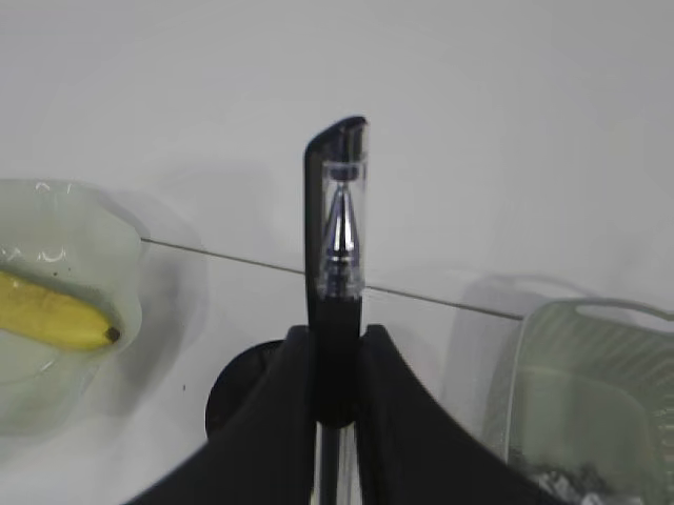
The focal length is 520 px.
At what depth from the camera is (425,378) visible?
0.408m

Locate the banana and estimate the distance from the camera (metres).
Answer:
[52,312], 0.374 metres

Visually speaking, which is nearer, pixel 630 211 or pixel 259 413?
pixel 259 413

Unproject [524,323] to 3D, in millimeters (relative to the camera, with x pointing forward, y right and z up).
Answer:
(336, 121, -59)

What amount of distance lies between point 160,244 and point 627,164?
46.2 centimetres

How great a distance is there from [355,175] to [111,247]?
360 millimetres

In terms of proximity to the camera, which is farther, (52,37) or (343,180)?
(52,37)

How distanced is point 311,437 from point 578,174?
1.656 feet

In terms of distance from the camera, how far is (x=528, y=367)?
409mm

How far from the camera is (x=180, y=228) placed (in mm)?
471

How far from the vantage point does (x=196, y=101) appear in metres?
0.552

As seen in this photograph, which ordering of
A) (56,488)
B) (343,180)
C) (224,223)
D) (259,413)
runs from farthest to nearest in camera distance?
1. (224,223)
2. (56,488)
3. (343,180)
4. (259,413)

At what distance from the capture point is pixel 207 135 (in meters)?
0.529

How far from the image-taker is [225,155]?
1.696 ft

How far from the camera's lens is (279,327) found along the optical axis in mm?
424

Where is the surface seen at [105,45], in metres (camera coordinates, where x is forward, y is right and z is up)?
(0.589, -0.263, 0.211)

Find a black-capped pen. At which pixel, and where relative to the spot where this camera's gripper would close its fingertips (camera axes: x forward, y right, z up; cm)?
[337, 233], offset (-1.7, 0.1, 2.5)

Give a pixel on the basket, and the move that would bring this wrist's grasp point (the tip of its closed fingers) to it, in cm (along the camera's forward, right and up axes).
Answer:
(591, 358), offset (27.6, 19.3, -7.0)

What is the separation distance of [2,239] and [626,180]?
0.573 m

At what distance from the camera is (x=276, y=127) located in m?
0.539
